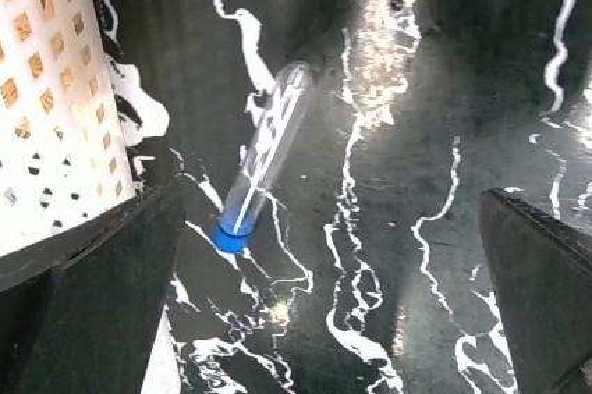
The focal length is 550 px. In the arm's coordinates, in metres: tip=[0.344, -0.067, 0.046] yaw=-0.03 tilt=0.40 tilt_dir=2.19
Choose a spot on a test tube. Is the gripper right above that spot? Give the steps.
Test tube: pixel (289, 98)
Where the gripper would land: (358, 129)
Offset right in the image ~ -0.023 m
Offset up in the image ~ 0.007 m
Image right, in the arm's axes = (cos(yaw), sin(yaw)) = (cos(-0.03), sin(-0.03)) = (1.000, -0.030)
Image up, in the arm's axes = (-sin(yaw), cos(yaw)) = (0.030, 1.000)
Move = offset right * image right + offset up * image up = -0.023 * (1.000, -0.030) + 0.007 * (0.030, 1.000) = (-0.023, 0.008) m
Target = tip + move = (0.344, -0.067) + (-0.023, 0.008) = (0.321, -0.059) m
Distance to move = sqrt((-0.023)**2 + 0.008**2) = 0.024 m
Lined up (within 0.02 m)? 0.024 >= 0.02, so no
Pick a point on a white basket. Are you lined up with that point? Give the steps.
White basket: pixel (7, 153)
Where the gripper would land: (358, 129)
Offset right in the image ~ -0.085 m
Offset up in the image ~ 0.009 m (as if seen from straight overhead; perspective puts the point's pixel below the landing spot)
Image right, in the arm's axes = (cos(yaw), sin(yaw)) = (cos(-0.03), sin(-0.03)) = (1.000, -0.030)
Image up, in the arm's axes = (-sin(yaw), cos(yaw)) = (0.030, 1.000)
Move = offset right * image right + offset up * image up = -0.085 * (1.000, -0.030) + 0.009 * (0.030, 1.000) = (-0.085, 0.012) m
Target = tip + move = (0.344, -0.067) + (-0.085, 0.012) = (0.259, -0.055) m
Distance to move = sqrt((-0.085)**2 + 0.012**2) = 0.086 m
Lined up (within 0.02 m)? 0.086 >= 0.02, so no
